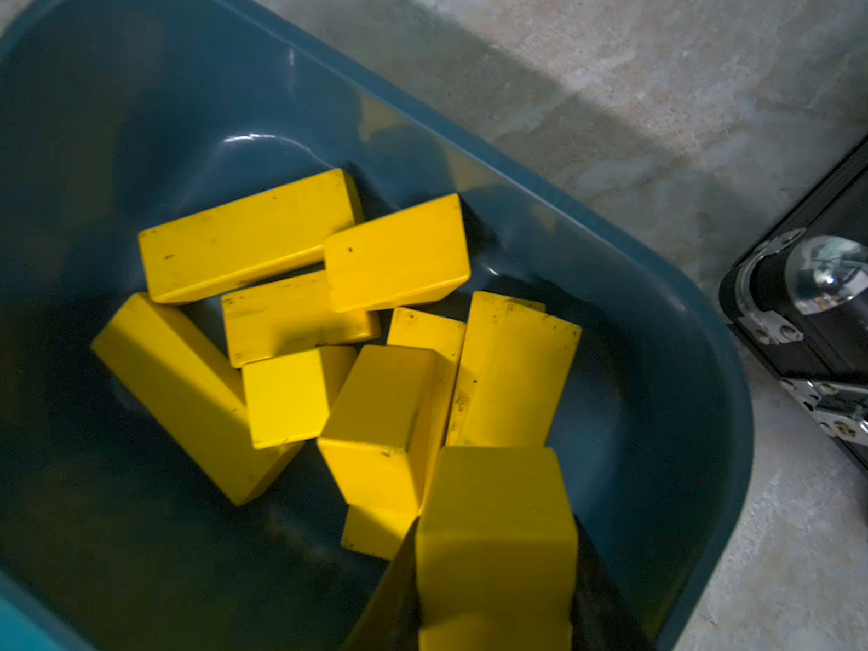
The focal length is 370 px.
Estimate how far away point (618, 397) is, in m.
0.15
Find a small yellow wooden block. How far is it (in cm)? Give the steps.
Location: (255, 238)
Edge pixels: (145, 273), (358, 204)
Size in pixels = sqrt((358 - 145)^2 + (273 - 204)^2) = 224 px
True size ≈ 9.1 cm
Depth = focal length * true size / size in pixels = 370 * 9.1 / 224 = 15.0 cm
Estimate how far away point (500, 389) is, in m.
0.14
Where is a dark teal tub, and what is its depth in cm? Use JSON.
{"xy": [134, 113], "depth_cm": 14.2}
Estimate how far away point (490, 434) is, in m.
0.13
